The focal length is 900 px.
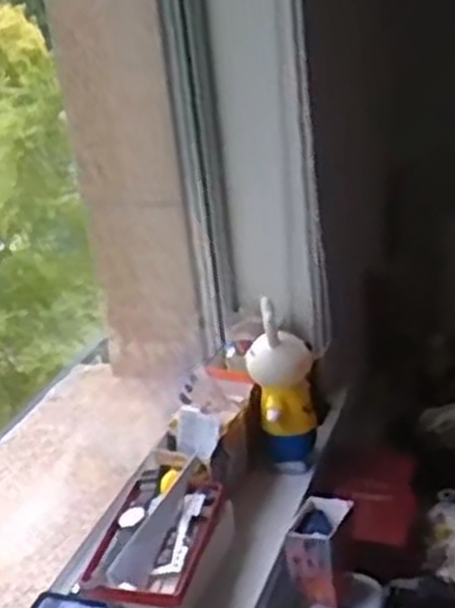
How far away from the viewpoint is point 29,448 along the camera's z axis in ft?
4.142

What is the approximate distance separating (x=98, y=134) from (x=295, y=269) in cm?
33.4

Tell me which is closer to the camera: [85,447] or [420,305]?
[85,447]

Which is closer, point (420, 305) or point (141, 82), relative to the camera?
point (141, 82)

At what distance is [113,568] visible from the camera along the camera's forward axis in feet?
2.759

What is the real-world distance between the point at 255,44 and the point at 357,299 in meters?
0.647

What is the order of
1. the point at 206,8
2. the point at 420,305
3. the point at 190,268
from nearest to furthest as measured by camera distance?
the point at 206,8, the point at 190,268, the point at 420,305

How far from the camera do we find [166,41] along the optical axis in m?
1.150

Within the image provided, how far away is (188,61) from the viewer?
3.781 feet

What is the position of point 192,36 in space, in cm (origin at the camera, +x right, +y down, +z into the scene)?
(-4.4, -33.3, 114.1)

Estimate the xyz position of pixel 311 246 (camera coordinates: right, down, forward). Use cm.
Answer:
(11.1, -7.5, 121.3)

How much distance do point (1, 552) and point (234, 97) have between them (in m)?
0.632

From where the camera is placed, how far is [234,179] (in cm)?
120.6

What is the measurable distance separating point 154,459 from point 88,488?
142mm

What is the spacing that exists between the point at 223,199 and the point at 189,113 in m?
0.121

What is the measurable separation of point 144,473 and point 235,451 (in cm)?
12.1

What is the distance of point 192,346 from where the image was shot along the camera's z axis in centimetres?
131.0

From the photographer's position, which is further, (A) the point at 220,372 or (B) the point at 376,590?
(A) the point at 220,372

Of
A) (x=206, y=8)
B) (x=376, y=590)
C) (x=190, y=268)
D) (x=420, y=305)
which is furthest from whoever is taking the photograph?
(x=420, y=305)

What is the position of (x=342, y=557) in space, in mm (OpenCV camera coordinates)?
(133, 292, 1027)

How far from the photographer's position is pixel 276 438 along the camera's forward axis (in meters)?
1.123

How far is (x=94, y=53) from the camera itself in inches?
48.19

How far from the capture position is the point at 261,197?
120.8 centimetres
